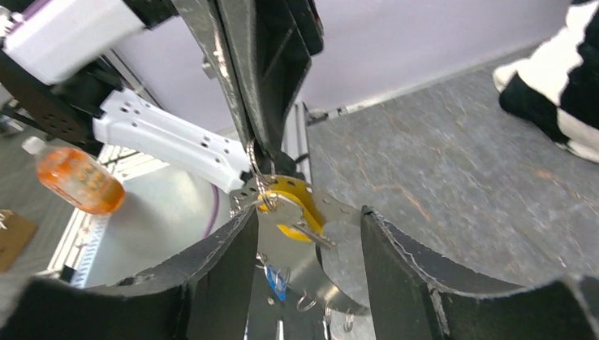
**How far is point (109, 37) to point (318, 80)? Use cm. Use a full sentence.**
Point (109, 37) and point (318, 80) sit about 47.8 centimetres from each other.

**Find out if point (318, 80) is farther than 30 centimetres from the camera
Write 1 for yes and 0 for no.**
1

**Is point (34, 327) farther from the camera than point (184, 291)? Write 1 for yes and 0 for no.**
0

**How much deeper does point (109, 37) sit in the image than point (189, 15)? Use cm. Use a full sentence.**
Relative to the camera, point (109, 37) is deeper than point (189, 15) by 16.0 centimetres.

